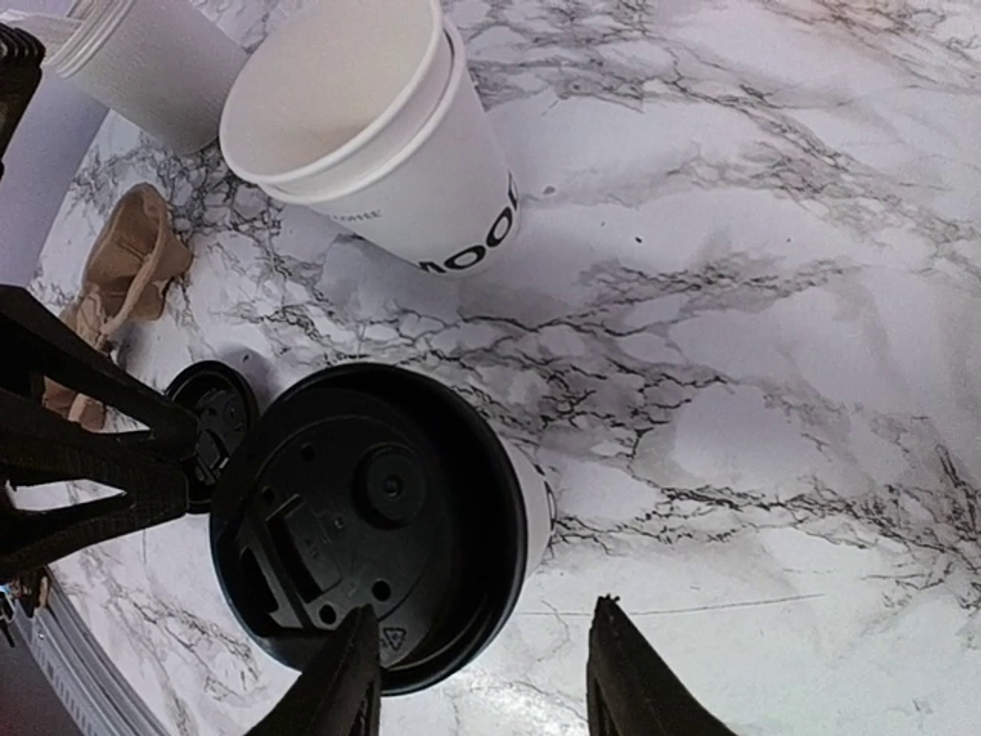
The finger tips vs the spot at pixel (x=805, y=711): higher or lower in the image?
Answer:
The finger tips are higher in the image.
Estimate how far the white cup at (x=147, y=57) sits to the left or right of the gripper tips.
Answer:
Something like 23.3 centimetres to the left.
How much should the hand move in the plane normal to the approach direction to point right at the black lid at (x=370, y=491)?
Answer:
Move 2.6 centimetres to the left and 0.9 centimetres up.
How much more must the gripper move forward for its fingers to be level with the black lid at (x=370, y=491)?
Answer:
About 3.3 centimetres along the axis.
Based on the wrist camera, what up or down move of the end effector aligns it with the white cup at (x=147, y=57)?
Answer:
Offset is 16.0 centimetres up.
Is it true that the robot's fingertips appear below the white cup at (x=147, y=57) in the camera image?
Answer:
Yes.
